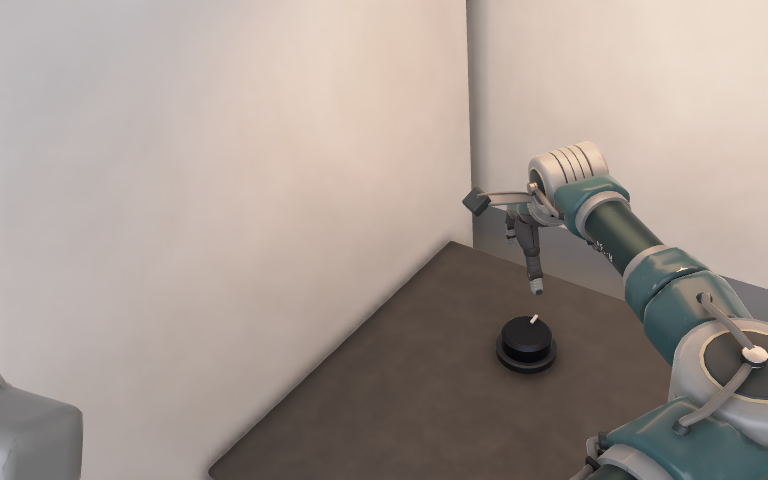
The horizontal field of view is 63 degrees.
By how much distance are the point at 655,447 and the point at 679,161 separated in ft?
2.817

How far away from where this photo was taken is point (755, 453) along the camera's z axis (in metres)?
0.395

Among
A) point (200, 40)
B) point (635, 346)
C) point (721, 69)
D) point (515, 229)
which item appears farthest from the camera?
point (635, 346)

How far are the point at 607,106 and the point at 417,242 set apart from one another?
445 millimetres

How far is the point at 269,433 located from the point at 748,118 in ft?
3.044

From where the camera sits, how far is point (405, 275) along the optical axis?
4.232ft

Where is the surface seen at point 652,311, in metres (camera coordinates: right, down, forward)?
(0.218, 0.058, 0.510)

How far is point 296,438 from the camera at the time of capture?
1005 mm

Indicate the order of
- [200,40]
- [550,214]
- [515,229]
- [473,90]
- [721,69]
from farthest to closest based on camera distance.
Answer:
[473,90]
[721,69]
[515,229]
[200,40]
[550,214]

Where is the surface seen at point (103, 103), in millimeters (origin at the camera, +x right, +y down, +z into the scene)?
(-302, -147, 675)

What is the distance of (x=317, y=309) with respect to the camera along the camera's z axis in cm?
108.7

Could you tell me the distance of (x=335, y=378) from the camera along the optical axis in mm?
1098

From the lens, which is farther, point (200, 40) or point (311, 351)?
point (311, 351)

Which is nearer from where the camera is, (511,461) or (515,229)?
(515,229)

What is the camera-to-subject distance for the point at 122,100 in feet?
2.269

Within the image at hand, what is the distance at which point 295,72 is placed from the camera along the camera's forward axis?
2.896 ft

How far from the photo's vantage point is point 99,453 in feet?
2.652

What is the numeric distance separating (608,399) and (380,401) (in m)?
0.367

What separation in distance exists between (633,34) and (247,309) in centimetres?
78.0

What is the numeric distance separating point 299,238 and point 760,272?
32.76 inches

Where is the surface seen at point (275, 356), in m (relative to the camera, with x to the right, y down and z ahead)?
(-0.178, 0.192, 1.034)

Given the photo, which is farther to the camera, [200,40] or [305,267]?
[305,267]

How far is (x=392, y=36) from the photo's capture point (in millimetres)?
1029
